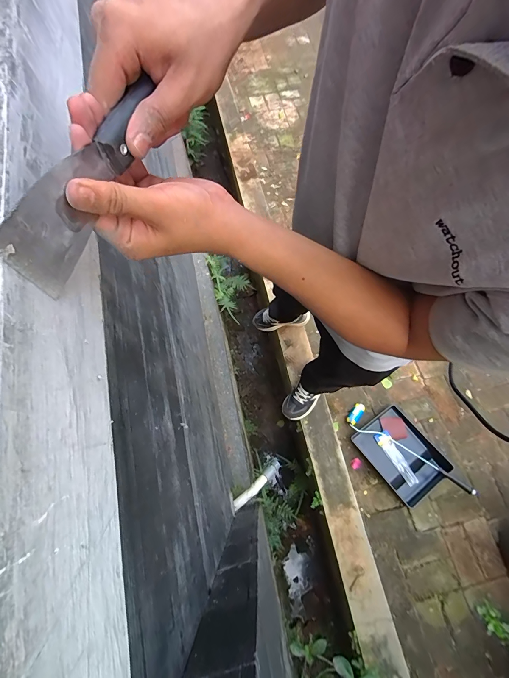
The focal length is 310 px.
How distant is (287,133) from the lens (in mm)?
2203

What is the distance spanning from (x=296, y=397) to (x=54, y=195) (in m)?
1.161

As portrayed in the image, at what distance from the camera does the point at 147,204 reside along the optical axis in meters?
0.207

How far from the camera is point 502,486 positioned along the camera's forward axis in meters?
1.401

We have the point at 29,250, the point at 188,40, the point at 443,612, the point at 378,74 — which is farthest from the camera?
the point at 443,612

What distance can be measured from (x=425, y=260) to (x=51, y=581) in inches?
11.74

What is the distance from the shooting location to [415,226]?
0.227 metres

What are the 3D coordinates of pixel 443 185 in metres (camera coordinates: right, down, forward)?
(0.119, -0.097, 0.193)

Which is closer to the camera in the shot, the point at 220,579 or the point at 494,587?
the point at 220,579

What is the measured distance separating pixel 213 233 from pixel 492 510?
5.913 ft

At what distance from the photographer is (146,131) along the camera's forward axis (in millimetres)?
201

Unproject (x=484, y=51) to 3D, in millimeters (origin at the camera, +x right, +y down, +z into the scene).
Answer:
(107, -134, 143)

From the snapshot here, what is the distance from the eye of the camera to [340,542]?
1122mm

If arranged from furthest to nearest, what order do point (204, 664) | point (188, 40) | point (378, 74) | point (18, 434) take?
point (204, 664) > point (378, 74) > point (188, 40) > point (18, 434)

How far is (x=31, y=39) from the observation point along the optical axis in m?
0.239

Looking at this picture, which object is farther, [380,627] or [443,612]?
[443,612]

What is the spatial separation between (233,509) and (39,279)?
1082mm

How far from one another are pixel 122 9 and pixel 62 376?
0.702 feet

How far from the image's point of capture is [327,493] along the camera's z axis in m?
1.179

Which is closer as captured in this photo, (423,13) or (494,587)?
(423,13)

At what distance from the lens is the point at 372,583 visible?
43.57 inches

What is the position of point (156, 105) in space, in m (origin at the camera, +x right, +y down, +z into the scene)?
(-0.064, -0.151, 0.197)

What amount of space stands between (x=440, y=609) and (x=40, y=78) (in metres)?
1.850
